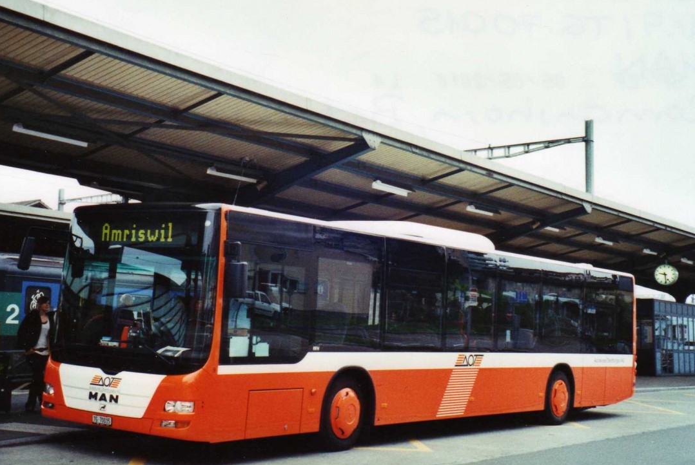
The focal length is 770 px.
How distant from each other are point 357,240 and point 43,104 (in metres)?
5.26

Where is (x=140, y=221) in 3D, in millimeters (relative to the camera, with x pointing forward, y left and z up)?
(8174, 2210, 114)

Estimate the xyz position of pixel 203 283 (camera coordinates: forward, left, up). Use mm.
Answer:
(7769, 1459, -512)

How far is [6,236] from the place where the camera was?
55.9ft

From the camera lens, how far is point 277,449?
9362 millimetres

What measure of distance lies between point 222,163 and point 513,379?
21.3 ft

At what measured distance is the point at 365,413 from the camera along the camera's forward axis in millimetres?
9758

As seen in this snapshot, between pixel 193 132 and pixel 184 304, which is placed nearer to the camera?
pixel 184 304

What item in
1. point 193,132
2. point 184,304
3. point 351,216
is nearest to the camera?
point 184,304

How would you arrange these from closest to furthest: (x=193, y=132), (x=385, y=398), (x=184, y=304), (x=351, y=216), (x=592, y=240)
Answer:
(x=184, y=304)
(x=385, y=398)
(x=193, y=132)
(x=351, y=216)
(x=592, y=240)

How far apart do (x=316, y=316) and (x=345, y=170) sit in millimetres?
6304

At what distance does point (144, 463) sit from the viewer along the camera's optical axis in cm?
793

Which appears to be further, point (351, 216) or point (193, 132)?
point (351, 216)

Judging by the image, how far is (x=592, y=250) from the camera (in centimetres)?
2627

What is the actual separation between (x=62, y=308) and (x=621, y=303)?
10895 millimetres

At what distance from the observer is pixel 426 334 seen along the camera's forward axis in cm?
1064

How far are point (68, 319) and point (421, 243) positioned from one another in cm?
483

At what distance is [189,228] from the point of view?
796cm

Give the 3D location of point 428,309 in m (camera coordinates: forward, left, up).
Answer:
(10.67, -1.12, -1.07)

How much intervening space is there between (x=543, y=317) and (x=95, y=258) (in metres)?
7.76

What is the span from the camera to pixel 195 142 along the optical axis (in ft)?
43.8

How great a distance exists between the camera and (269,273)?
335 inches

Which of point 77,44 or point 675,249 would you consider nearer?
point 77,44
